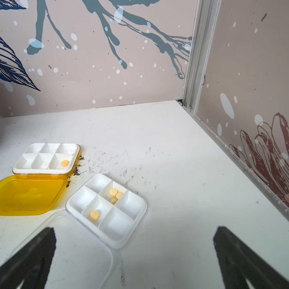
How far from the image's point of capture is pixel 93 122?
38.5cm

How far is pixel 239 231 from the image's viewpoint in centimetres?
21.0

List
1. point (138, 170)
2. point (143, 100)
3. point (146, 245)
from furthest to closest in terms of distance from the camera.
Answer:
point (143, 100)
point (138, 170)
point (146, 245)

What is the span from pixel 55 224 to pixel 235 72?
409 mm

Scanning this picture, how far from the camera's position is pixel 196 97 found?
1.632 feet

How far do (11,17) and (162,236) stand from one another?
486 mm

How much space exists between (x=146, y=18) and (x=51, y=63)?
0.835 feet

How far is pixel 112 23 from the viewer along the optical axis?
0.380 meters

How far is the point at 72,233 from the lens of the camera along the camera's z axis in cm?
19.4

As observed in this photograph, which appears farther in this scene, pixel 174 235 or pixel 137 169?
pixel 137 169

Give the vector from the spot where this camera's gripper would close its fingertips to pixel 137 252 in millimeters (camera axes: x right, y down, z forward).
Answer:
(-4, 64, 88)

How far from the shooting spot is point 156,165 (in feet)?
0.944

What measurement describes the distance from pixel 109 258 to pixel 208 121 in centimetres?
40.6

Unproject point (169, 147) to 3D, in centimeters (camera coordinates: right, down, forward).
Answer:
(4.9, 0.6, 32.6)

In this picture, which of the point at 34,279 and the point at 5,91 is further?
the point at 5,91

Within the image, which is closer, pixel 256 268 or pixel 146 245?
pixel 256 268

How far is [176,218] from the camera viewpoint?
21.7cm

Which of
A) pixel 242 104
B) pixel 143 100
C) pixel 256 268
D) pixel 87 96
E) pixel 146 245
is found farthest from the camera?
pixel 143 100

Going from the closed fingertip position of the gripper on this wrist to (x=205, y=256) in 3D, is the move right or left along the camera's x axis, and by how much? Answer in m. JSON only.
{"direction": "right", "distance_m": 0.072}

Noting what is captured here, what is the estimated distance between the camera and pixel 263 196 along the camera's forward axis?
24.8cm

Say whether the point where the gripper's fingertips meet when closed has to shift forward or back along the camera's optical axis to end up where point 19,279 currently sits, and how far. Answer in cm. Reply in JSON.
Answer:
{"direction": "back", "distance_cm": 3.1}

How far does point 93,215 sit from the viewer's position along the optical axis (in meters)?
0.199

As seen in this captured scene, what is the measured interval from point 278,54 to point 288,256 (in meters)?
0.257

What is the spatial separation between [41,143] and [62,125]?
0.089 m

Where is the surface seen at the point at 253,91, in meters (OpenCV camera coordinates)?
(0.200, -0.091, 0.312)

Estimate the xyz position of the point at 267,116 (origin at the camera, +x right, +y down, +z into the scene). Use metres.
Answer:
(0.211, -0.046, 0.292)

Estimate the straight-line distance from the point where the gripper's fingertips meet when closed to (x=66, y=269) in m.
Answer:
0.129
